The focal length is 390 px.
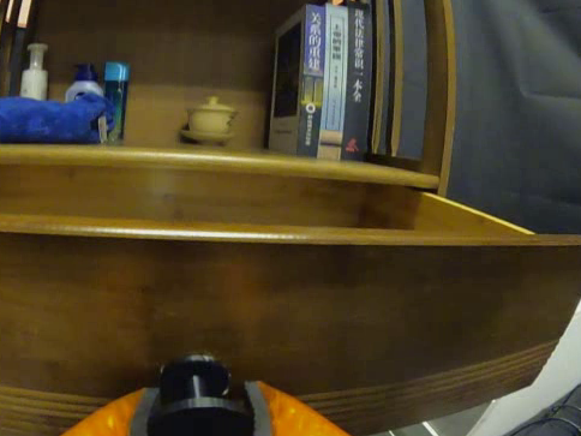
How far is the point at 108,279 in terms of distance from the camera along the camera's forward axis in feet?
0.398

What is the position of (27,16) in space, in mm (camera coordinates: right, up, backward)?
(-453, 444, -512)

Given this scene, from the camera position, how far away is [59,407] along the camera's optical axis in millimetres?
128

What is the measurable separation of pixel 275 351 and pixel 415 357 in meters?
0.073

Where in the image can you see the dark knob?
(195, 390)

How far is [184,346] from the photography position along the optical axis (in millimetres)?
135

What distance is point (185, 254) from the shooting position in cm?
12.6

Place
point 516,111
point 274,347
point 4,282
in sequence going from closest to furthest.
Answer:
point 4,282 → point 274,347 → point 516,111

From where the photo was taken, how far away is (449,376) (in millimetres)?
185

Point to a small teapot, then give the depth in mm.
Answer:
[210, 119], 625 mm

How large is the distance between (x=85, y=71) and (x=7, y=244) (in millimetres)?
610

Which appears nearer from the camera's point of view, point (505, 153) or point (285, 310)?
point (285, 310)

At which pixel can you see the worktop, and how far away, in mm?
[169, 159], 350 mm

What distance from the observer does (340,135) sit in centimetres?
56.5

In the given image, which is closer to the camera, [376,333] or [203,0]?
[376,333]

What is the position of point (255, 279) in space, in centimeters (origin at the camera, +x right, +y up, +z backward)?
(-1.2, -2.4, -13.6)

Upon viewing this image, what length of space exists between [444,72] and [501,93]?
1.144 metres

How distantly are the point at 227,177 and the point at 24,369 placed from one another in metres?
0.330

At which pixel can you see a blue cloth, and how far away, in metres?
(31, 120), 0.385 metres

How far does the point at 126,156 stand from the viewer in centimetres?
33.9

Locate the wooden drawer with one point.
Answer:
(145, 312)

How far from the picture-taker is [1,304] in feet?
0.368
